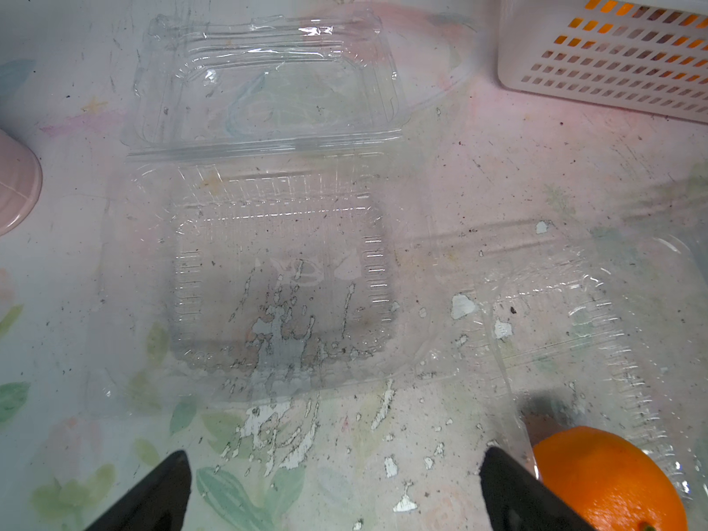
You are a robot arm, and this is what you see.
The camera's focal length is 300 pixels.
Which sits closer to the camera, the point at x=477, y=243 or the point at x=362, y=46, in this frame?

point at x=477, y=243

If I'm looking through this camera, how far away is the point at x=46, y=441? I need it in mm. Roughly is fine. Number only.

190

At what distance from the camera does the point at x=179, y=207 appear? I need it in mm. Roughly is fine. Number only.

245

